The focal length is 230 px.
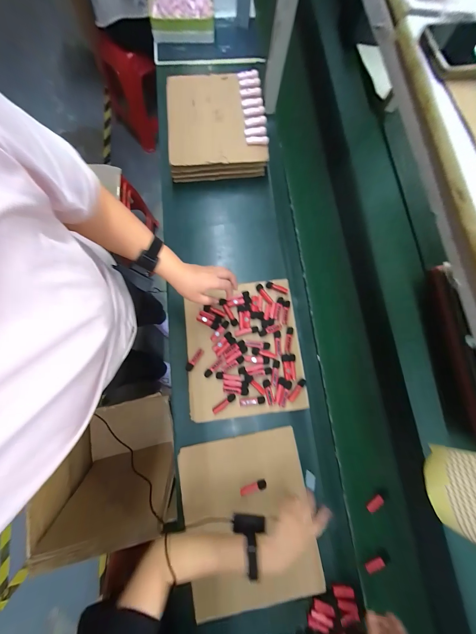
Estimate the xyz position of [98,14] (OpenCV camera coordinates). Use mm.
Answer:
(-678, -1470, 1114)

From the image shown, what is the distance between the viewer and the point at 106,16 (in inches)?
43.13

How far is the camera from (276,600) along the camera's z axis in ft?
1.685

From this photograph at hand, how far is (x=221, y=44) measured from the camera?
2.762 feet

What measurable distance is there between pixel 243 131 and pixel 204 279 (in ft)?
1.789

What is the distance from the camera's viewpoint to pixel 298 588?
1.734 feet

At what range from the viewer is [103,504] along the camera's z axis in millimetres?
677

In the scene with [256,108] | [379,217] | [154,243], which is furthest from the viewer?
[379,217]

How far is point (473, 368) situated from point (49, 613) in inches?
86.08

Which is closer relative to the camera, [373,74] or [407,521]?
[407,521]

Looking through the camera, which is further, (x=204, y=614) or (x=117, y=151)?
(x=117, y=151)

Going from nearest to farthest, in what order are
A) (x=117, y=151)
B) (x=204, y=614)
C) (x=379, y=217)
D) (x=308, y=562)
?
(x=204, y=614)
(x=308, y=562)
(x=379, y=217)
(x=117, y=151)

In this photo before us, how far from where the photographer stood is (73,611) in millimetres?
1200

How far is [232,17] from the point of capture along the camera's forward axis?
35.48 inches

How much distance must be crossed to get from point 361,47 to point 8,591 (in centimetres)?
262.9

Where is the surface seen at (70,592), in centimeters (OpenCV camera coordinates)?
(-92.6, 152.1, 126.6)

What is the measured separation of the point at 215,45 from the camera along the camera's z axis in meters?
0.843

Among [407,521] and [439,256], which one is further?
[439,256]

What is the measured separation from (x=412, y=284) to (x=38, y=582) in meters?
2.452

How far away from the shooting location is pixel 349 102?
98.5 cm

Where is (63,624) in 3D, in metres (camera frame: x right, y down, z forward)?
(-0.883, 1.555, 1.160)

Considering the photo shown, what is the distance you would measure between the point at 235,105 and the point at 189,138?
187 millimetres

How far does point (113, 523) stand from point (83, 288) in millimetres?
698
